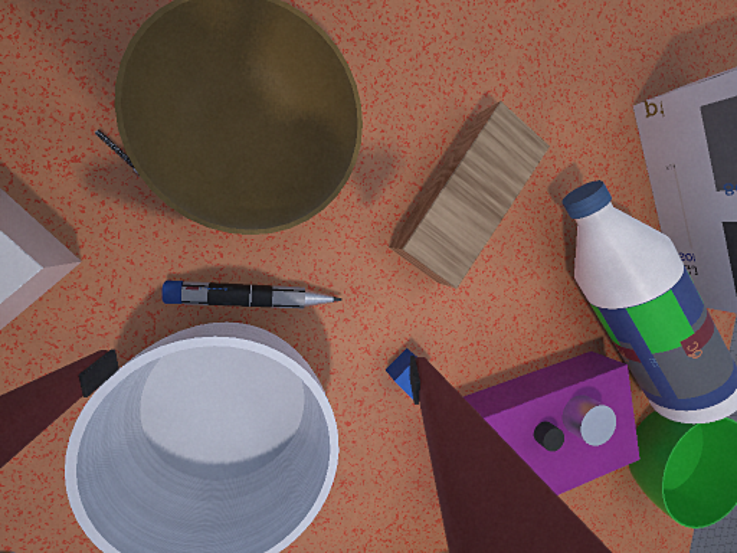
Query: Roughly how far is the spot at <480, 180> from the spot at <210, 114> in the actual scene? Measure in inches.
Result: 7
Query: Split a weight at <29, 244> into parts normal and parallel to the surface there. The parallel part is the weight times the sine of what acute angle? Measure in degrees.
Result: 90
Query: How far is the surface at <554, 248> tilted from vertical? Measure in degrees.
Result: 90
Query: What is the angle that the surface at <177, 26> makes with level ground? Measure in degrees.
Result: 70
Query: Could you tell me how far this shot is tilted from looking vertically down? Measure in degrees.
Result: 15
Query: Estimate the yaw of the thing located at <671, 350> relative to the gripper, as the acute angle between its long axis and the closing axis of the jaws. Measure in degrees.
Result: 51
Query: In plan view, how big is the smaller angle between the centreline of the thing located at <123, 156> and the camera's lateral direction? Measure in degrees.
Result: 46
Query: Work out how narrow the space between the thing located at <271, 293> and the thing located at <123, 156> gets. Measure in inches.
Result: 3
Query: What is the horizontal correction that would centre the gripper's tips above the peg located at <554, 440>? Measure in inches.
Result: 9
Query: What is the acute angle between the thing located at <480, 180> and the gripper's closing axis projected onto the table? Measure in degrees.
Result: 57
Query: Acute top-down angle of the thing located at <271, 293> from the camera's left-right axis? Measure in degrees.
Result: 5
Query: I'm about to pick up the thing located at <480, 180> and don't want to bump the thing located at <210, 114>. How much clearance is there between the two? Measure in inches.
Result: 2
